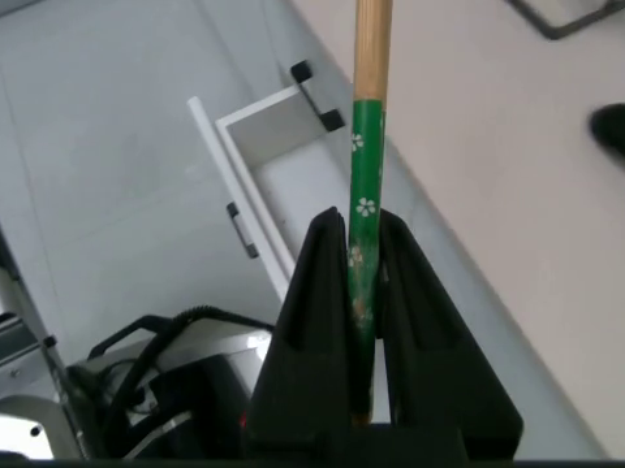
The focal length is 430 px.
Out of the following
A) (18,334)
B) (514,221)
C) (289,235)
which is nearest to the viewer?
(514,221)

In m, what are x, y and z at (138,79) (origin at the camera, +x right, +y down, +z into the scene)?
(-0.564, -0.501, 1.385)

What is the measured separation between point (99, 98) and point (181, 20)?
14.98 inches

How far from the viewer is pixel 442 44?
14.07 inches

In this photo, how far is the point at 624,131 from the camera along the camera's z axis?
0.292 metres

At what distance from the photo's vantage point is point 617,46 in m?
0.344

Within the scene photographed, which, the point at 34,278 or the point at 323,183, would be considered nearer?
the point at 323,183

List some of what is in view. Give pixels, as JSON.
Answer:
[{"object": "chopstick", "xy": [371, 78]}]

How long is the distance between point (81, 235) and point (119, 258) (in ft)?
0.480

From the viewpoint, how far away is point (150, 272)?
117.3cm

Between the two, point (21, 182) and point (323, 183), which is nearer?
point (323, 183)

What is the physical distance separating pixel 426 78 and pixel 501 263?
0.540 feet

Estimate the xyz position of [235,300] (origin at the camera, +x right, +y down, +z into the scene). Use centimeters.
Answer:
(-20.3, 17.5, 111.2)

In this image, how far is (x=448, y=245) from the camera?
0.347m

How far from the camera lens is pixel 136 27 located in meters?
1.458

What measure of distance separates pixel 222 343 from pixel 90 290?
55.7 cm

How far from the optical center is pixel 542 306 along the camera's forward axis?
0.269 metres

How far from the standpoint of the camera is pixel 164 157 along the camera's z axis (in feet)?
4.198
